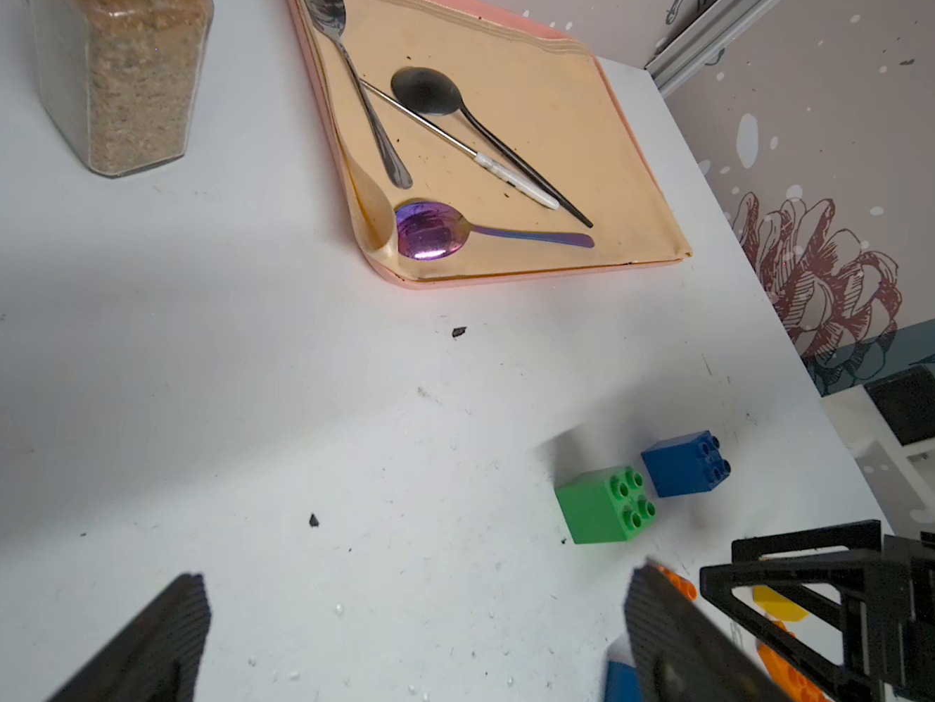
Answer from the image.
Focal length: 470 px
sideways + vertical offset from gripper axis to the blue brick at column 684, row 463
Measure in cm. Right: 18.7 centimetres, then down: 14.0 centimetres.
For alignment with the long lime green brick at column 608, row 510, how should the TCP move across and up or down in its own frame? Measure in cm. Right: 11.1 centimetres, then down: 12.2 centimetres.
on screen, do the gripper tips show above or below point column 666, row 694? Above.
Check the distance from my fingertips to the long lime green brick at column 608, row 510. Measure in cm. About 21.0 centimetres.
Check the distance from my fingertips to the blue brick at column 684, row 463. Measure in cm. About 29.9 centimetres.
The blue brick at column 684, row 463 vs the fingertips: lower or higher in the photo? Higher.
